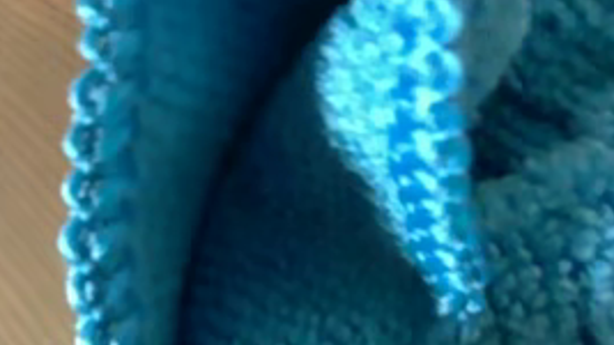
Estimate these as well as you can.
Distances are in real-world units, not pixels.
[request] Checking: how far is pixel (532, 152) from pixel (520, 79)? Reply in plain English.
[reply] roughly 0.011m
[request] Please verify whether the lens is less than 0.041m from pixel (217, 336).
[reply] nope
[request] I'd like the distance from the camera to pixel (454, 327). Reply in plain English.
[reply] It's 0.099m away.
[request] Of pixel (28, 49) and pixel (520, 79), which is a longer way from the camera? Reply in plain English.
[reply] Pixel (28, 49), I'd say.
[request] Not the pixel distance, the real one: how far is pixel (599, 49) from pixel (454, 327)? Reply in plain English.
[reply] roughly 0.043m
